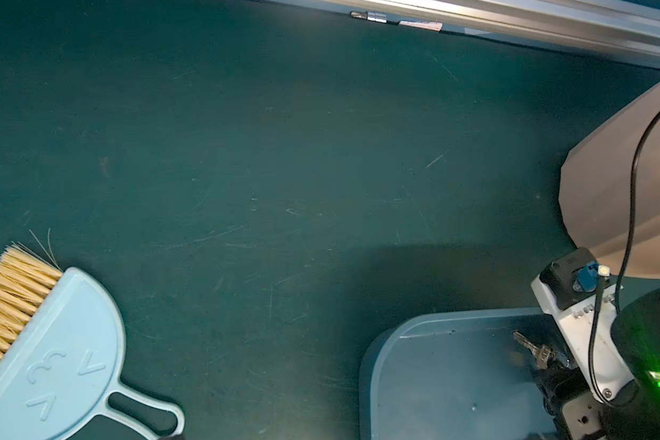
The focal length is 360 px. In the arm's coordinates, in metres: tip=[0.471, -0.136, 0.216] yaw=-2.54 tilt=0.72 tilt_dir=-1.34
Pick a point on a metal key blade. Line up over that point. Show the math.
Metal key blade: at (531, 349)
Where the gripper would land: (281, 350)
Offset right in the image ≈ 0.235 m
Offset up in the image ≈ -0.007 m
Image right, in the arm's axes = (cos(yaw), sin(yaw)) = (cos(-2.54), sin(-2.54)) = (-0.824, -0.566)
Image up, in the arm's axes = (-sin(yaw), cos(yaw)) = (0.566, -0.824)
Move = offset right * image right + offset up * image up = 0.235 * (-0.824, -0.566) + (-0.007) * (0.566, -0.824) = (-0.198, -0.127) m
Goal = tip + move = (0.471, -0.136) + (-0.198, -0.127) = (0.273, -0.263) m
Length of the move = sqrt((-0.198)^2 + (-0.127)^2) = 0.235 m
Lined up to begin with (within 0.02 m)? 0.235 >= 0.02, so no
